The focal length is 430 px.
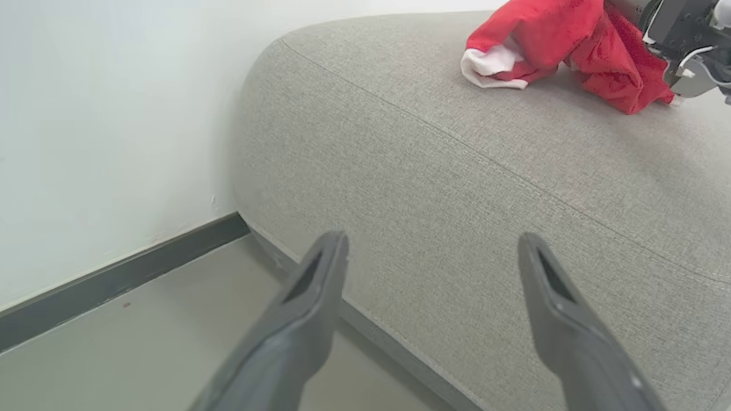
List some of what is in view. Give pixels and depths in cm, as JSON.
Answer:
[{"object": "pale wall", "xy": [39, 70], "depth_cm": 39.9}]

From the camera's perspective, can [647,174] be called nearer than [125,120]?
Yes

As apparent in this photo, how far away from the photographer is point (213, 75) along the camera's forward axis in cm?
52.7

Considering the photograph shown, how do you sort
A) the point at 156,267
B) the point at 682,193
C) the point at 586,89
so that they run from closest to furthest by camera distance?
the point at 682,193 < the point at 586,89 < the point at 156,267

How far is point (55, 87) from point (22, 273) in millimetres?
217

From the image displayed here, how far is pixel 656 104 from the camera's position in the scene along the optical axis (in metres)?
0.433

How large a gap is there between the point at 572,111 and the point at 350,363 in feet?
1.249

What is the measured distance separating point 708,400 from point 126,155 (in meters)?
0.596

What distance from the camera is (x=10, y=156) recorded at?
0.420 metres

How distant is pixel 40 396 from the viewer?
17.04 inches

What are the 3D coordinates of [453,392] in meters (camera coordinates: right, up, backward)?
(0.084, -0.179, -0.391)

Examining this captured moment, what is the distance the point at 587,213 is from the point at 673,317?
0.315 ft

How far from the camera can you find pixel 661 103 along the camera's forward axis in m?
0.435

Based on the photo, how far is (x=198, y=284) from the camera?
1.901 ft

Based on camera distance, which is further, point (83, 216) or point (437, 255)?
point (83, 216)

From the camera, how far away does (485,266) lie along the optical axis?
0.336 meters

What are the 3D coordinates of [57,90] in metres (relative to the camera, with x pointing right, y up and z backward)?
(-0.274, 0.102, -0.418)

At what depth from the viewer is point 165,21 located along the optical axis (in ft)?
1.482
